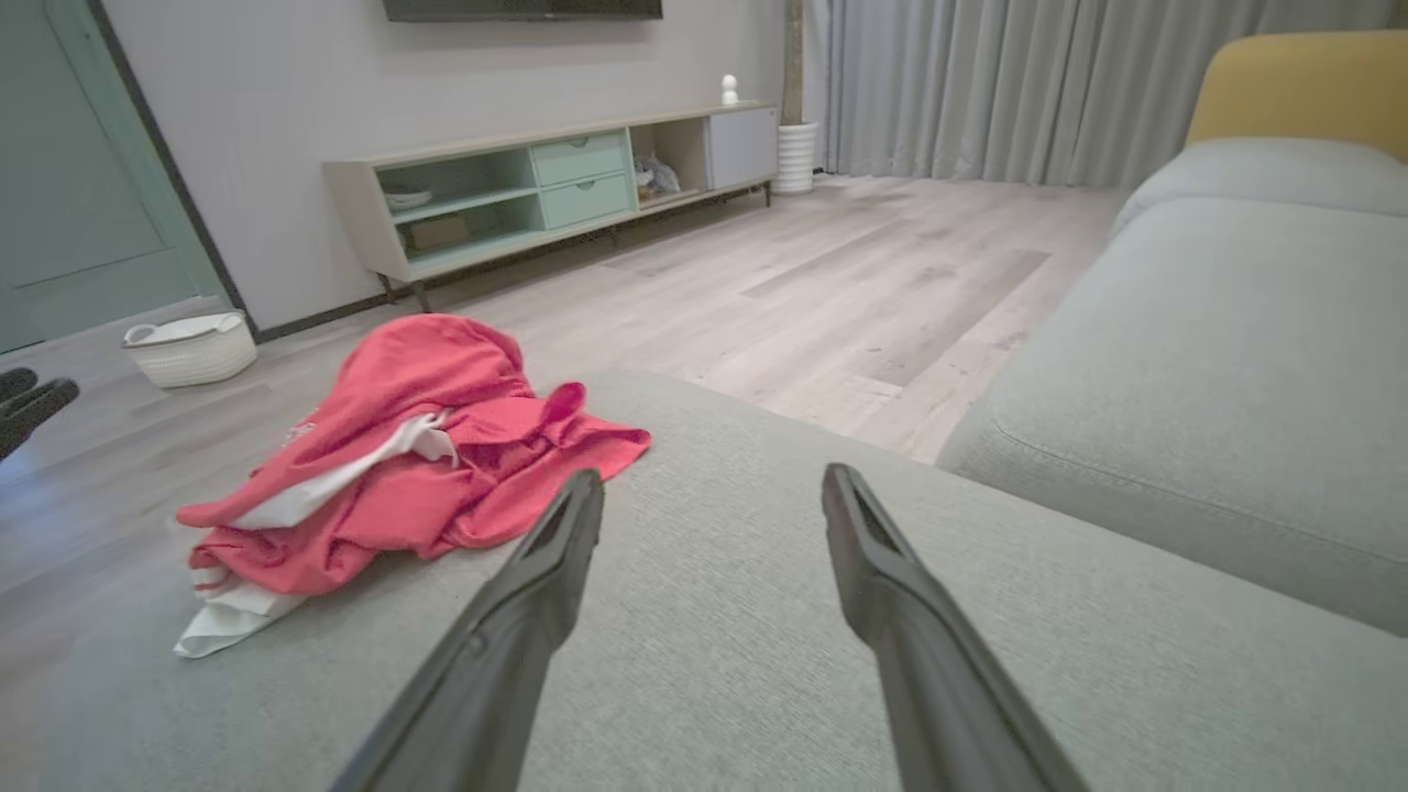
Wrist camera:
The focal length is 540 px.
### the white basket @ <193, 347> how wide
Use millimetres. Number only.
204

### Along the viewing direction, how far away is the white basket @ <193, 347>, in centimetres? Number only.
151.7

